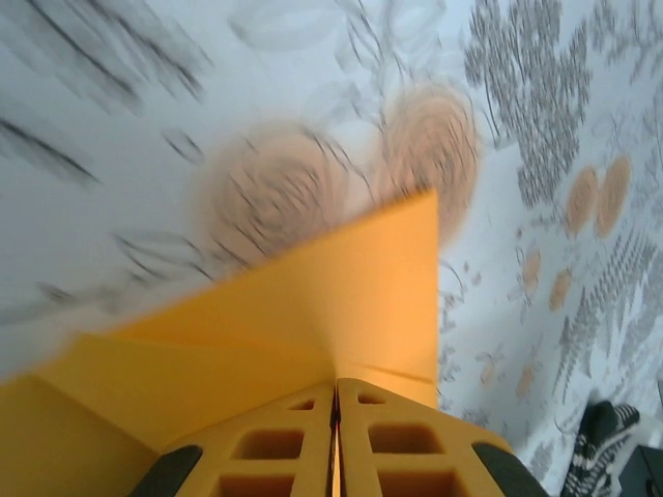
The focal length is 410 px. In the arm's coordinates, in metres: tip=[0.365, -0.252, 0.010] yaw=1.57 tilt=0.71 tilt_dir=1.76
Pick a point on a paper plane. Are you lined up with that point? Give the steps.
Paper plane: pixel (342, 300)
Going straight down, the gripper lands at: (330, 396)
Offset right in the image ≈ 0.003 m
Offset up in the image ≈ 0.024 m
Image right, in the arm's axes = (cos(yaw), sin(yaw)) = (cos(1.57), sin(1.57)) = (0.001, 1.000)
Image up, in the arm's axes = (-sin(yaw), cos(yaw)) = (-1.000, 0.001)
Move = offset right × image right + offset up × image up = 0.003 × (0.001, 1.000) + 0.024 × (-1.000, 0.001) = (-0.024, 0.003) m
Goal = tip + move = (0.365, -0.252) + (-0.024, 0.003) = (0.341, -0.249) m
Distance to move = √((-0.024)² + 0.003²) = 0.024 m
Lined up (within 0.02 m)? 0.024 ≥ 0.02, so no
